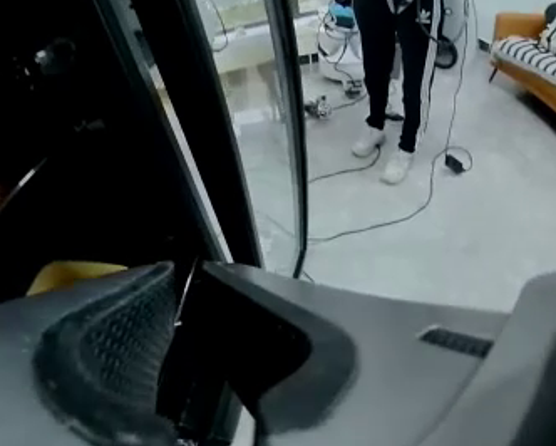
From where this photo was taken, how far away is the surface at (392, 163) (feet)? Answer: 4.3
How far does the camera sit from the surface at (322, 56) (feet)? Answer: 5.3
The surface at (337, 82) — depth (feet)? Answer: 5.9
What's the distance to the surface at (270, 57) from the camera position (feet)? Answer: 1.3
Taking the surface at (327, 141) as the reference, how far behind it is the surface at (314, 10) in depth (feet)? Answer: 1.6
